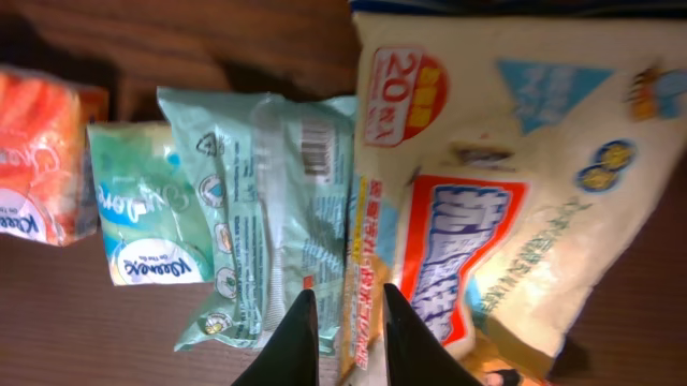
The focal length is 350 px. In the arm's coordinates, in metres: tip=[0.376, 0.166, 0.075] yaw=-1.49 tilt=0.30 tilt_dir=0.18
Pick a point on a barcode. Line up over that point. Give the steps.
Barcode: pixel (318, 132)
Spot straight below the gripper: (345, 252)
Offset right in the picture ≈ -0.012 m
Offset up in the picture ≈ 0.052 m
Picture right, in the arm's axes = (cos(yaw), sin(yaw)) = (cos(-1.49), sin(-1.49)) = (0.081, -0.997)
Picture up, in the arm's axes = (-sin(yaw), cos(yaw)) = (0.997, 0.081)
Move = offset right × picture right + offset up × picture up = -0.012 × (0.081, -0.997) + 0.052 × (0.997, 0.081) = (0.051, 0.016) m
Goal = tip + move = (0.376, 0.166) + (0.051, 0.016) = (0.427, 0.182) m
Length of the move = √(0.051² + 0.016²) = 0.053 m
Lined up to begin with (within 0.02 m)? 0.053 ≥ 0.02, so no
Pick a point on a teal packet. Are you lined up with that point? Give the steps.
Teal packet: pixel (265, 145)
Spot straight below the gripper: (345, 252)
Offset right in the picture ≈ -0.030 m
Offset up in the picture ≈ 0.047 m
Picture right, in the arm's axes = (cos(yaw), sin(yaw)) = (cos(-1.49), sin(-1.49)) = (0.081, -0.997)
Picture up, in the arm's axes = (-sin(yaw), cos(yaw)) = (0.997, 0.081)
Move = offset right × picture right + offset up × picture up = -0.030 × (0.081, -0.997) + 0.047 × (0.997, 0.081) = (0.044, 0.034) m
Goal = tip + move = (0.376, 0.166) + (0.044, 0.034) = (0.420, 0.200) m
Length of the move = √(0.044² + 0.034²) = 0.056 m
Lined up (within 0.02 m)? 0.056 ≥ 0.02, so no
